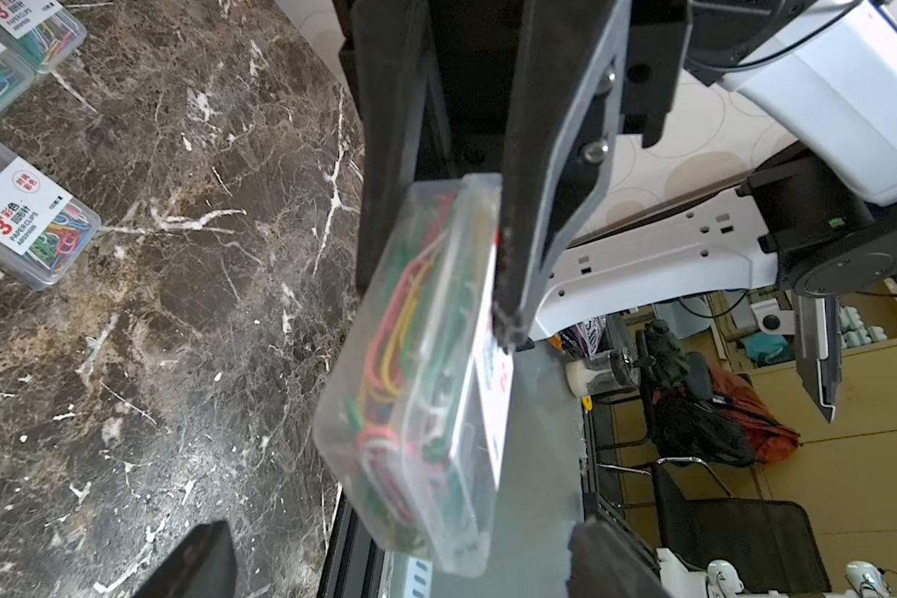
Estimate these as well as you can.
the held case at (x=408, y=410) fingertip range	3.5 cm
